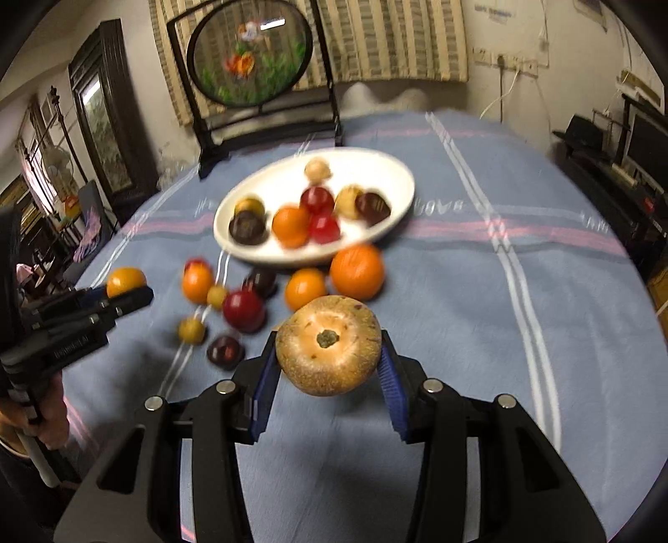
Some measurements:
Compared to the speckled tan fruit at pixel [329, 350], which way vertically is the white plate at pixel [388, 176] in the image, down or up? Up.
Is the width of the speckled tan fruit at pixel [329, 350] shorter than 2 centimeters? No.
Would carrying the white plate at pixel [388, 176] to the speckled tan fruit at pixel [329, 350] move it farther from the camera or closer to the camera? Closer.
